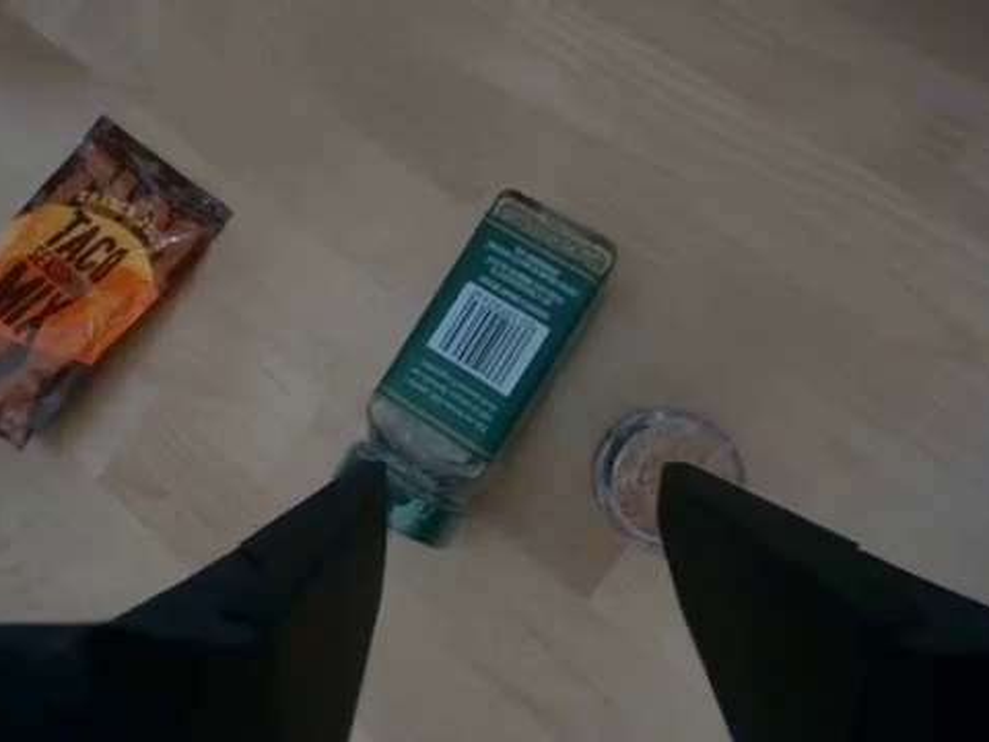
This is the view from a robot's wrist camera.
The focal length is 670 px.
Should the camera pan left to bring the packet at pixel (58, 273) to the centre of the shot?
1. yes
2. no
Answer: 1
If someone pokes the left side of the packet at pixel (58, 273) from the camera's perspective, does it slide farther or closer with respect to the small jar at pixel (637, 458)?
1. closer
2. farther
Answer: 1
Cutting the photo along a vertical line between the small jar at pixel (637, 458) and the green jar at pixel (487, 361), which half, right or left, would the green jar at pixel (487, 361) end up in?
1. left
2. right
Answer: 1
